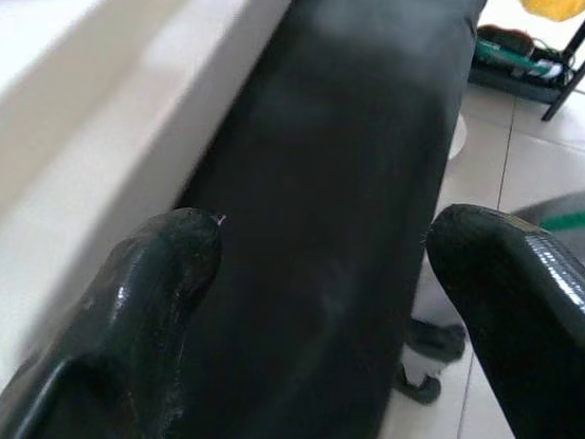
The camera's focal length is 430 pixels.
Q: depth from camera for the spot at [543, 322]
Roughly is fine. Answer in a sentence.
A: In this image, the depth of the spot at [543, 322] is roughly 7 cm.
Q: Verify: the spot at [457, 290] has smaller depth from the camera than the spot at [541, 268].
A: No.
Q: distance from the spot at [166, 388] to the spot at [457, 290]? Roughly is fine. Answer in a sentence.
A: The straight-line distance between the spot at [166, 388] and the spot at [457, 290] is 6 cm.
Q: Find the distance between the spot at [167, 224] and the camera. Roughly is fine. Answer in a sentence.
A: The distance from the camera to the spot at [167, 224] comes out to 8 cm.
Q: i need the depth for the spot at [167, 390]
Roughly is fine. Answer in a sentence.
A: The spot at [167, 390] lies at roughly 7 cm from the camera.
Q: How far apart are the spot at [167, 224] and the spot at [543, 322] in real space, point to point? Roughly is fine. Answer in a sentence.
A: The segment joining the spot at [167, 224] and the spot at [543, 322] has a length of 7 cm.
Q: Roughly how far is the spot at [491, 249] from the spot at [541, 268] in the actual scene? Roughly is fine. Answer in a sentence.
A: In the real scene, the spot at [491, 249] and the spot at [541, 268] are separated by 1 cm, point to point.
